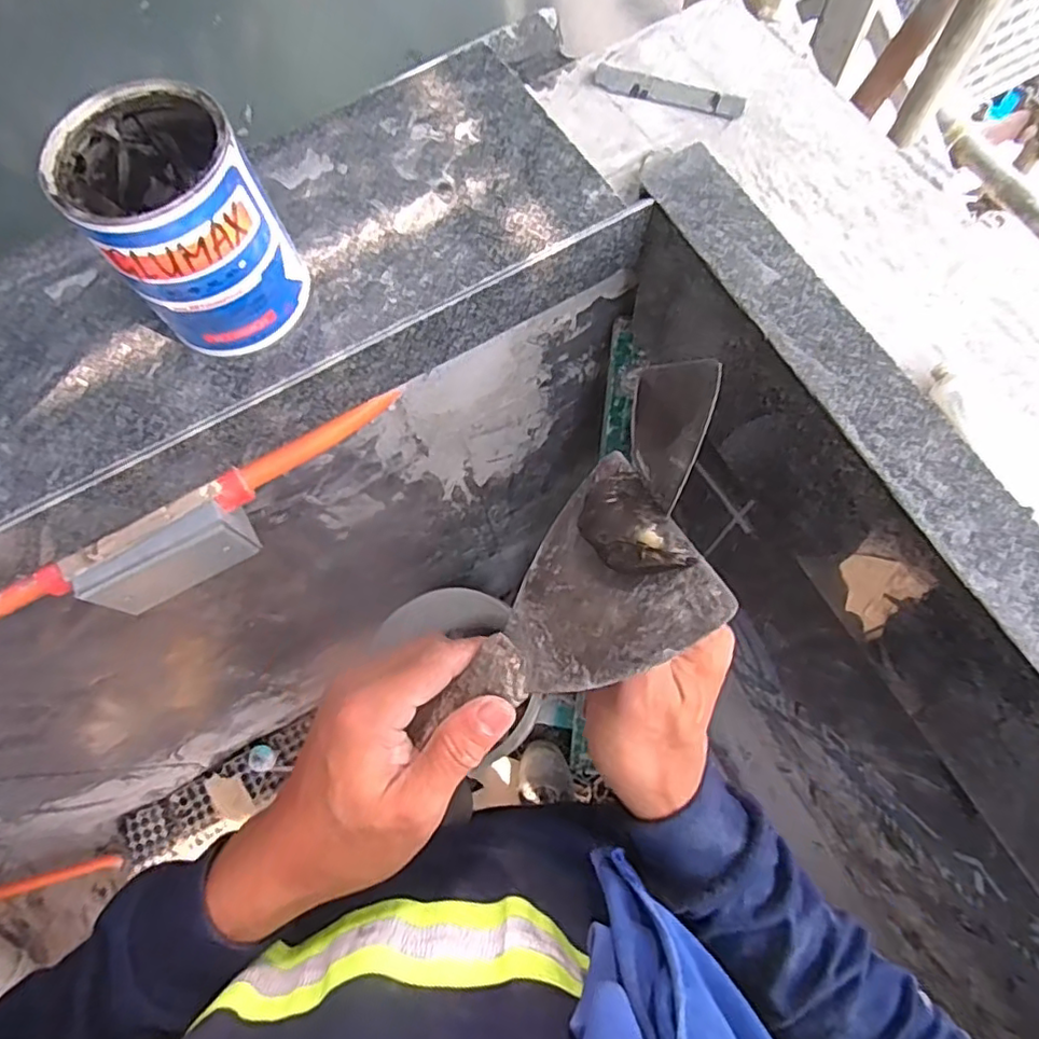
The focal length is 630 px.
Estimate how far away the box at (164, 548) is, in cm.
50.7
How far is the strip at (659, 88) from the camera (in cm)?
51.5
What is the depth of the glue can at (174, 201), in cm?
39.6
